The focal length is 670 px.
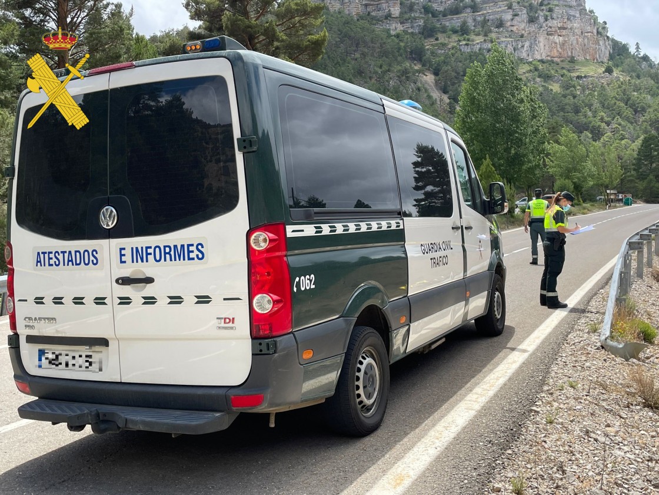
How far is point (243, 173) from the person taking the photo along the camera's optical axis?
149 inches

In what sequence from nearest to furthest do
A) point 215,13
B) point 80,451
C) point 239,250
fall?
point 239,250 → point 80,451 → point 215,13

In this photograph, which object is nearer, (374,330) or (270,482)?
(270,482)

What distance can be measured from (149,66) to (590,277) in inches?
452

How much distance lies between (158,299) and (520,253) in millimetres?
16462

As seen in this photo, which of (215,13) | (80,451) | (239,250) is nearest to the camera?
(239,250)

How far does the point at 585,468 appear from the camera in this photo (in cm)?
403

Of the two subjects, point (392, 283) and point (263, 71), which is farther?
point (392, 283)

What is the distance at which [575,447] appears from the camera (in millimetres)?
4352

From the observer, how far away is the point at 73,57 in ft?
82.8

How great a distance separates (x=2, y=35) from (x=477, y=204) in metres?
18.4

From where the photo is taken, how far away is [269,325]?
3744 millimetres

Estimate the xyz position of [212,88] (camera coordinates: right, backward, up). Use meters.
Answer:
(-0.67, -3.85, 0.91)

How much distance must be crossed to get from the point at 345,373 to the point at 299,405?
1.62 feet

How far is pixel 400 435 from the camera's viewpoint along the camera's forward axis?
4641 mm

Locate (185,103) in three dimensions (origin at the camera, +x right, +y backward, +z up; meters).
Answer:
(-0.84, -3.91, 0.84)

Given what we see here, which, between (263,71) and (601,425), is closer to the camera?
(263,71)

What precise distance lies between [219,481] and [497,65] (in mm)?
51340

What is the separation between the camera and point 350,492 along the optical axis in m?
3.69

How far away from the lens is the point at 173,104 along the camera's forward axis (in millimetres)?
3934

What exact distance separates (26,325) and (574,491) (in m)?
3.48

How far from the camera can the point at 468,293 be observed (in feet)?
22.3

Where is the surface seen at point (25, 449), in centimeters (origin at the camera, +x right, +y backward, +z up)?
(-206, -454, -136)
